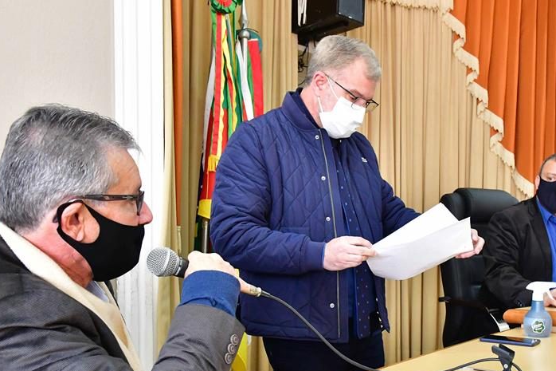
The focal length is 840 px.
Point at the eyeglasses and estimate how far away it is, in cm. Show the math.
Location: (104, 198)
Opposite edges: (60, 206), (143, 197)
Apparent size = sqrt((143 - 60)^2 + (206 - 197)^2) = 83 px
True size ≈ 15.0 cm
Depth = focal length * true size / apparent size = 840 * 15.0 / 83 = 151.8 cm
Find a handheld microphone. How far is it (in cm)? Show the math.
Location: (178, 266)
Opposite edges: (146, 256), (262, 294)
Apparent size = sqrt((262 - 146)^2 + (294 - 256)^2) = 122 px
True size ≈ 22.2 cm
Depth = focal length * true size / apparent size = 840 * 22.2 / 122 = 152.9 cm
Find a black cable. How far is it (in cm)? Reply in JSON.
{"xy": [370, 369], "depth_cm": 178.6}
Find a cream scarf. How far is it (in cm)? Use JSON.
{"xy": [72, 289], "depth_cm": 140.6}
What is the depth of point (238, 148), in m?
2.25
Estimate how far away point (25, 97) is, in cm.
242.3
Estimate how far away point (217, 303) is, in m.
1.41
